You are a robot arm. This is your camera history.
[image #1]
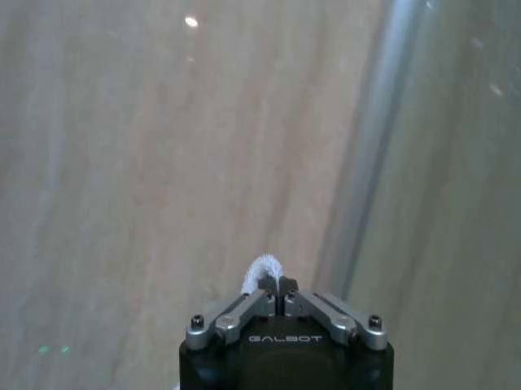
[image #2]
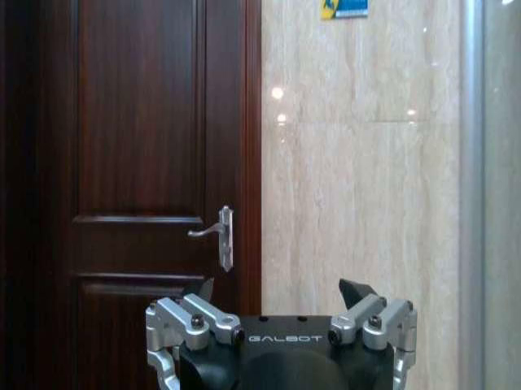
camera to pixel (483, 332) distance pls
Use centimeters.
60.9 centimetres

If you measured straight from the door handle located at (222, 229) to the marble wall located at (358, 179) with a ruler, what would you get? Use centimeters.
39.4 centimetres

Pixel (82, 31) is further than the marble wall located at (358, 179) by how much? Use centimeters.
17.0 centimetres

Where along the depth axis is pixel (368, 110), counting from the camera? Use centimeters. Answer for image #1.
32.4 centimetres

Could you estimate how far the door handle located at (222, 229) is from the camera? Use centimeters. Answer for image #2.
78.3 centimetres

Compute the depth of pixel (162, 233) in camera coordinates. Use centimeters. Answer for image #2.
83.1 centimetres

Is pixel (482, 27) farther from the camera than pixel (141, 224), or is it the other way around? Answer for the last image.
pixel (141, 224)

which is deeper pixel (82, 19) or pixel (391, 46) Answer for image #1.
pixel (391, 46)

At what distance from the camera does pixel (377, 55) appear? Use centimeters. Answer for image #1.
32.1 centimetres

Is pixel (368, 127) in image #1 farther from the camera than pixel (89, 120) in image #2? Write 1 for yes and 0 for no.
0

